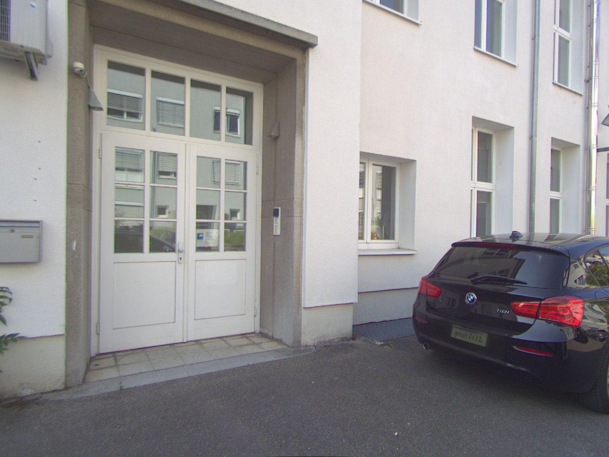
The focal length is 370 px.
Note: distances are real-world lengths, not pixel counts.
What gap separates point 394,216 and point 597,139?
7049 millimetres

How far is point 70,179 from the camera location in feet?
10.8

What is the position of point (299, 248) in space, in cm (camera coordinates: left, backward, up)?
(6, -447, -23)

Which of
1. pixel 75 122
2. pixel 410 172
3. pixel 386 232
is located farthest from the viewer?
pixel 386 232

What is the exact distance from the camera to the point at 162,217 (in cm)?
442

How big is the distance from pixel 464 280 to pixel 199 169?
6.65m

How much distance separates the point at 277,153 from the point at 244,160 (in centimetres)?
51

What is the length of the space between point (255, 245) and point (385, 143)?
2.54 meters

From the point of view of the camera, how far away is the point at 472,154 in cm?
848

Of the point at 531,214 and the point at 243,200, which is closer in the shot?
the point at 243,200

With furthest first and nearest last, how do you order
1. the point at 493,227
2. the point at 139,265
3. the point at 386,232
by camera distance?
the point at 493,227 → the point at 386,232 → the point at 139,265

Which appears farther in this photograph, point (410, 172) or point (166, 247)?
point (410, 172)

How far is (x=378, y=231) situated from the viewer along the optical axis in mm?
6950

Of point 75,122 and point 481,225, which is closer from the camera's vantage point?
point 75,122

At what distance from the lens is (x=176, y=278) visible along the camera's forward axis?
4488 millimetres

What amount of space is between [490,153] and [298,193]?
5.38 m

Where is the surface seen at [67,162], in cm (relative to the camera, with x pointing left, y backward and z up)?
(203, -325, 54)

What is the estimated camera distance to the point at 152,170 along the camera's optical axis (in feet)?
26.4

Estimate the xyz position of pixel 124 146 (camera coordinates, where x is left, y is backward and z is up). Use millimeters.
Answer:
(2016, -4236, 878)

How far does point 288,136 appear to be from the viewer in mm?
4523

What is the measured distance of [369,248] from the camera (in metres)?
6.10

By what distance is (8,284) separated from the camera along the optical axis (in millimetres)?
3018

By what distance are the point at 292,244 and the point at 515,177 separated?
5672mm
